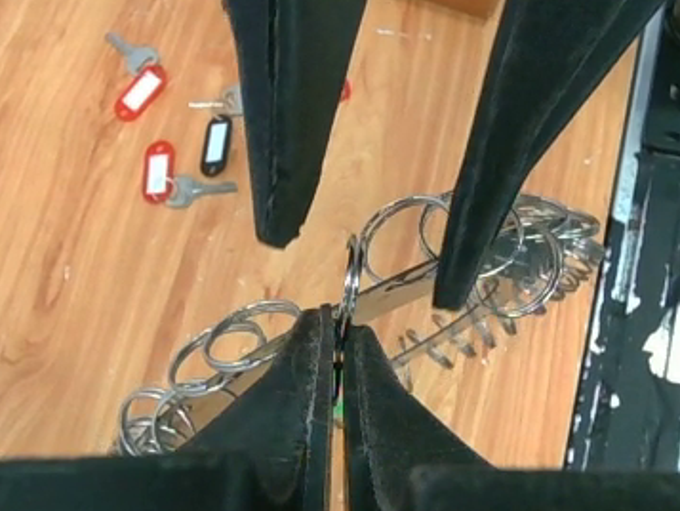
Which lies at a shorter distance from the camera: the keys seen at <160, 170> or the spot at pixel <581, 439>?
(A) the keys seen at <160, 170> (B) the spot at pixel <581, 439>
(B)
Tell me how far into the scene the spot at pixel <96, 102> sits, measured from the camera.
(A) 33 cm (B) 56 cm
(B)
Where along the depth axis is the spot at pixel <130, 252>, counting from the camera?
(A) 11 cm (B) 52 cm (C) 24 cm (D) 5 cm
(B)
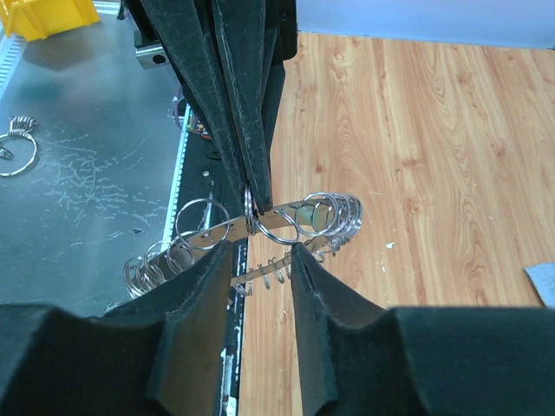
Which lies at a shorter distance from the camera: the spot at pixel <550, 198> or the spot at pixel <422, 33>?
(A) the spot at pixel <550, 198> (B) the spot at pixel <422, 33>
(A)
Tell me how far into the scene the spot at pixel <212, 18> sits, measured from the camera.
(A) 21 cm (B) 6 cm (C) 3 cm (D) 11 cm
(D)
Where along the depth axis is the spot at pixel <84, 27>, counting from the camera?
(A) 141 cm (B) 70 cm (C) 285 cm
(B)
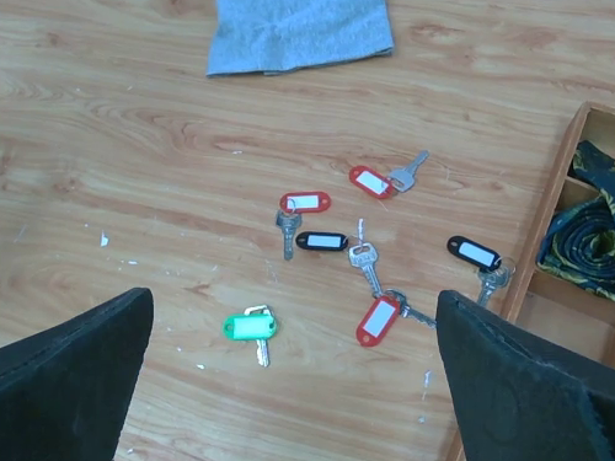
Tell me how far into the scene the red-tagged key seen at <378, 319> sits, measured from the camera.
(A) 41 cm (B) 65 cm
(A)
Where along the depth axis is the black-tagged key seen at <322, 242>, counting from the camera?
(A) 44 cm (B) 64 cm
(A)
